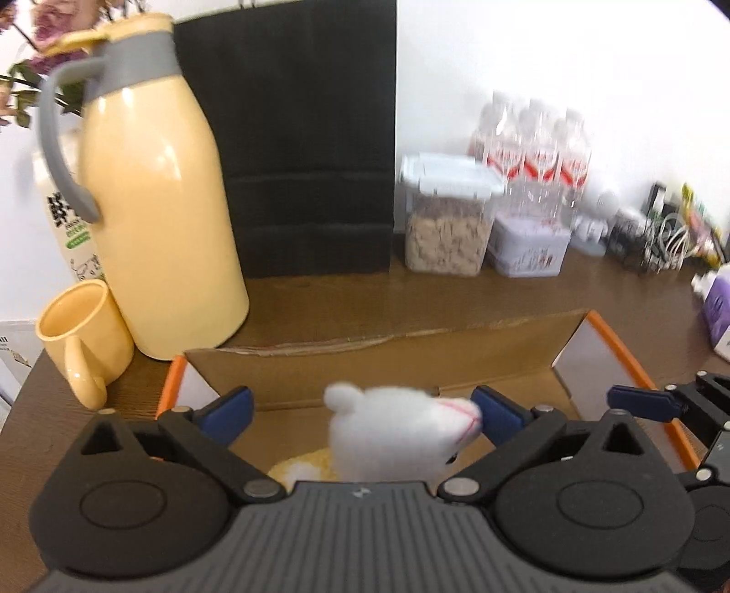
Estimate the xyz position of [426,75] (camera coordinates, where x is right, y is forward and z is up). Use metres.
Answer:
(0.083, 0.375, 0.306)

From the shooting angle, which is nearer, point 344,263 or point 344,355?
point 344,355

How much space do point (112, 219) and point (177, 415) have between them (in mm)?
205

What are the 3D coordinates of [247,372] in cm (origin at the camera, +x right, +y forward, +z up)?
(-8.2, 22.7, -4.8)

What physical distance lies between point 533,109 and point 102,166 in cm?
51.2

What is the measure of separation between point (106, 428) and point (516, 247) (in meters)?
0.429

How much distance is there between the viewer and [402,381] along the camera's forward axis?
0.262 m

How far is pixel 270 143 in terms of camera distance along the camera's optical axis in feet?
1.068

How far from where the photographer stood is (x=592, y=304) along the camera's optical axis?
37.1 centimetres

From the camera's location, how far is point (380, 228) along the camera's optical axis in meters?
0.386

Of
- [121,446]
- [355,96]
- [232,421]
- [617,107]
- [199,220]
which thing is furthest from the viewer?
[617,107]

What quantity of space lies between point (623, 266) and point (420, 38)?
0.477 meters

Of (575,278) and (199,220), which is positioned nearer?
(199,220)

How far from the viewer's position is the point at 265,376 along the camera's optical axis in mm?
232

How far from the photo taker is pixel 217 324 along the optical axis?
0.302 m

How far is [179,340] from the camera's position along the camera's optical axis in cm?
28.3

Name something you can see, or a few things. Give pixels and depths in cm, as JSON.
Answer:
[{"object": "yellow thermos jug", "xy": [159, 219], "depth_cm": 22.3}, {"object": "open cardboard box", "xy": [625, 360], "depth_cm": 20.5}, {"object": "white plush alpaca", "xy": [397, 433], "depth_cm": 11.6}, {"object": "yellow mug", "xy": [82, 329], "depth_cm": 22.2}]

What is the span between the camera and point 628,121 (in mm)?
396
